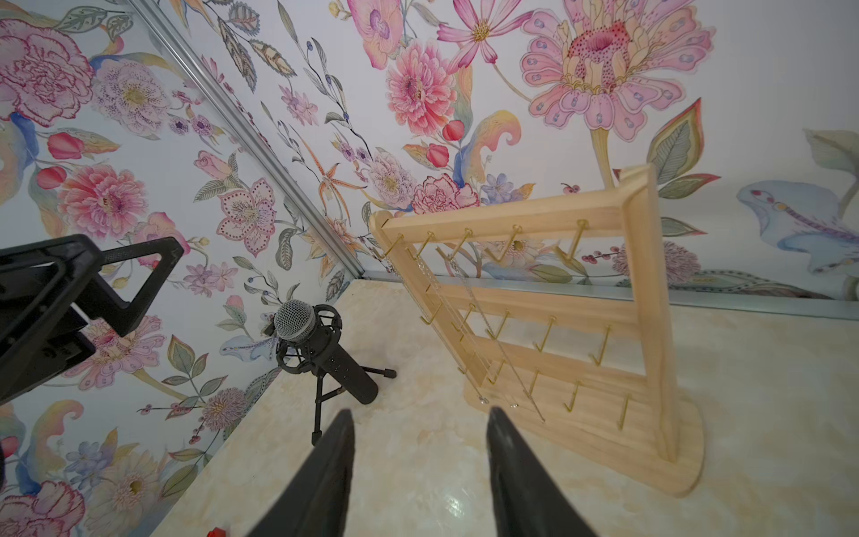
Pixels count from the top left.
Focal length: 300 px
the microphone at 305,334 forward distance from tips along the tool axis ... 245 millimetres
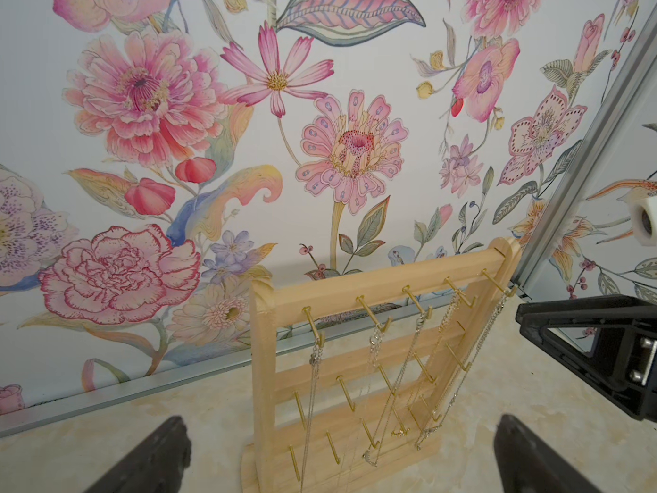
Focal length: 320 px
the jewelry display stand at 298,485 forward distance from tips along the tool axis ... 144 millimetres
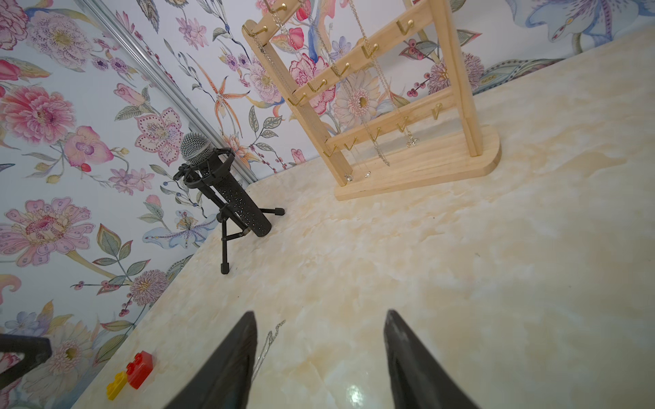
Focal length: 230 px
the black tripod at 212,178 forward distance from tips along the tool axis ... 301 millimetres
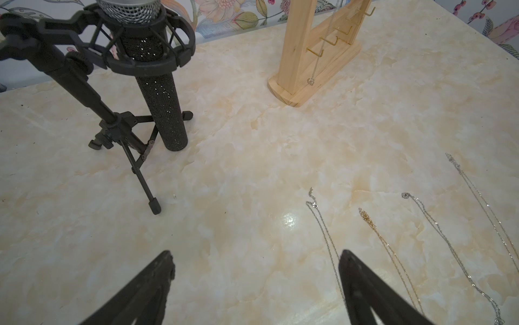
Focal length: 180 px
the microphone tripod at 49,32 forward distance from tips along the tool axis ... 104 millimetres
